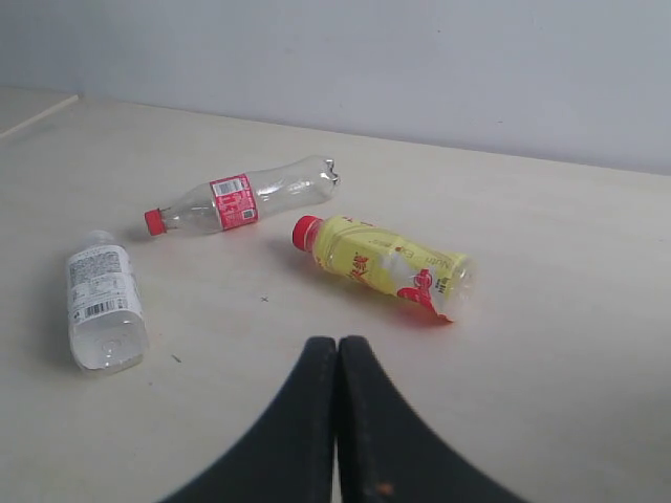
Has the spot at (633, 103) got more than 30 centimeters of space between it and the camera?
Yes
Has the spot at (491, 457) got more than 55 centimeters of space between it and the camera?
No
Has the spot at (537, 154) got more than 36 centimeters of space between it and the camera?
Yes
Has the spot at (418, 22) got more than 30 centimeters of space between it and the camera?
Yes
